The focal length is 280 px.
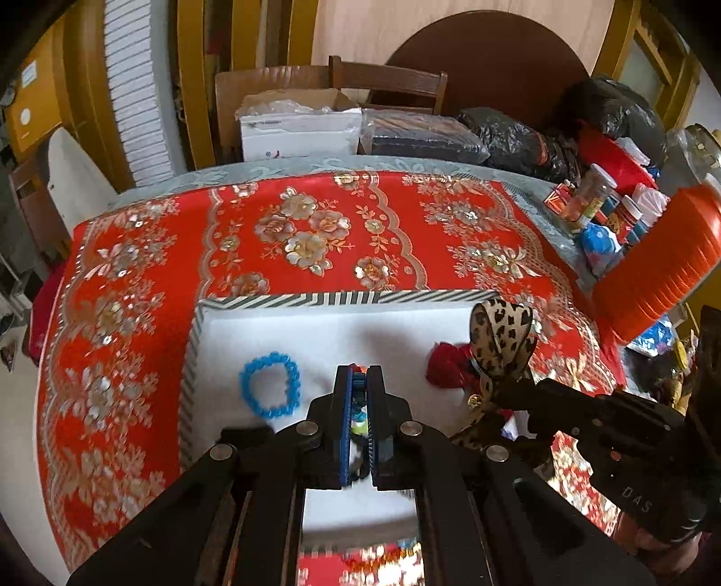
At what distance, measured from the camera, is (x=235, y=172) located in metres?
0.417

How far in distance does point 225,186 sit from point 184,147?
82.6 centimetres

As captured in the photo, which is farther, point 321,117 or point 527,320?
point 321,117

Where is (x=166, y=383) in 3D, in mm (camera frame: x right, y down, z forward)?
(-196, 81, 221)

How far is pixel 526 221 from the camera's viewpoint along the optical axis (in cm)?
46.4

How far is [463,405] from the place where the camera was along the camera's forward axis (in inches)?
10.00

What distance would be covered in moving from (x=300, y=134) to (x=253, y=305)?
1.381 feet

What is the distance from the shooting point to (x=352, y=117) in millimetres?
481

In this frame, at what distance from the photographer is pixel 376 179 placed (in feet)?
1.455

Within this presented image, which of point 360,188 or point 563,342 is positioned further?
point 360,188

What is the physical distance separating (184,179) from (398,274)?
0.424 metres

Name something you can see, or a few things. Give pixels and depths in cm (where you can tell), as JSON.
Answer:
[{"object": "red bow", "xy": [446, 370], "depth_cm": 26.2}, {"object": "leopard bow", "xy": [500, 334], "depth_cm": 15.7}, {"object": "blue bead bracelet", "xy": [271, 383]}, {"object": "many-coloured bead bracelet", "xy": [358, 408]}, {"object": "white striped-rim tray", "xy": [289, 299], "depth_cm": 25.9}, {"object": "orange ribbed jug", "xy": [663, 271]}]

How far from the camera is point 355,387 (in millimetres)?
117

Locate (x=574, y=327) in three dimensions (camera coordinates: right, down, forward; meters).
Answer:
(0.333, 0.038, 0.337)

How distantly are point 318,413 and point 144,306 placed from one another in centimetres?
30.2

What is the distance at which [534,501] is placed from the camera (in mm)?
44

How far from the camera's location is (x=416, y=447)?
71 mm
